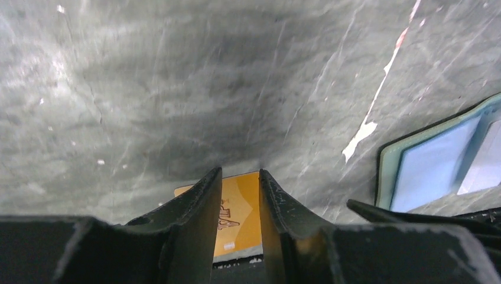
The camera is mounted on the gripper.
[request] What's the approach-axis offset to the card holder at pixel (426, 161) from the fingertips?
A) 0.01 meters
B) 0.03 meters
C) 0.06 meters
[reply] B) 0.03 meters
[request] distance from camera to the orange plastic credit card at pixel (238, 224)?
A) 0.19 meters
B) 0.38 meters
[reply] A) 0.19 meters
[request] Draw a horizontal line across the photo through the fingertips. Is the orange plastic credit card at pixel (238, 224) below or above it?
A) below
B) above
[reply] A) below
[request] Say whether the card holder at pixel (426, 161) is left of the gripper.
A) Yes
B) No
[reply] B) No
